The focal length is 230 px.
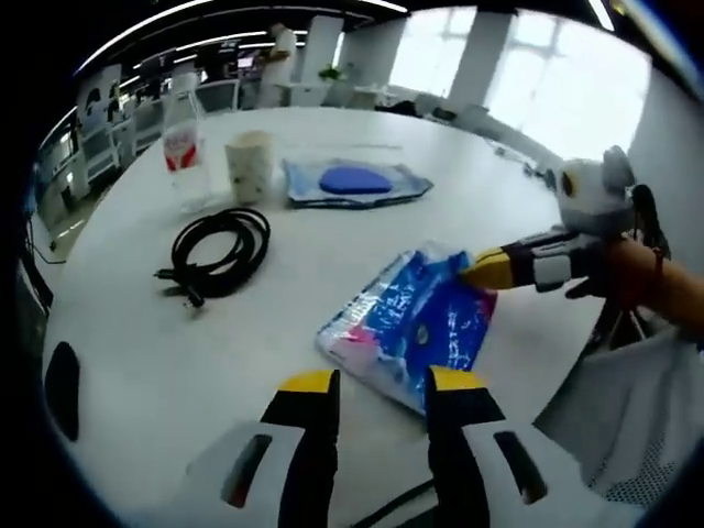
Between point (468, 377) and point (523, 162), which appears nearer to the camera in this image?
point (468, 377)

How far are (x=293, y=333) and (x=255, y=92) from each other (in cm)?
260.1

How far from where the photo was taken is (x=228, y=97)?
1366mm

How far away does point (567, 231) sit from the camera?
6.54 inches

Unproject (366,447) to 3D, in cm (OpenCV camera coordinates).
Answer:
(-0.6, 11.1, 11.7)

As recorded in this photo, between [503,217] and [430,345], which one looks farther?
[503,217]

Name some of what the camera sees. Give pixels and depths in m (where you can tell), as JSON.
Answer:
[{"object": "water bottle", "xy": [182, 149]}, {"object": "white table", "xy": [330, 121], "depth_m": 0.630}, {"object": "coiled black cable", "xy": [220, 253]}, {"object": "paper cup", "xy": [251, 165], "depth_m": 0.214}, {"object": "blue pouch", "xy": [354, 182], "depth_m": 0.316}]

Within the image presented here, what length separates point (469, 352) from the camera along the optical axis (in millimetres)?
169

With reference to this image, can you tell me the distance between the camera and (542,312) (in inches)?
9.36

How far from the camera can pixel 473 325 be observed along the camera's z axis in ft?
0.602

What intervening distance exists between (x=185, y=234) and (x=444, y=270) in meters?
0.280

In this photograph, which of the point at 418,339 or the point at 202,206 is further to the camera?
the point at 202,206

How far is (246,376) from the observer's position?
0.425 ft

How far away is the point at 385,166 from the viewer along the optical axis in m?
0.379

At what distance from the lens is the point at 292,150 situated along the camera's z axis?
400mm

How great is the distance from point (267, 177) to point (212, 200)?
0.294ft

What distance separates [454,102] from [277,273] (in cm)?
334.8

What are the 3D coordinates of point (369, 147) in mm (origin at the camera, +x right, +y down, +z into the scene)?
(-15, -283, 484)
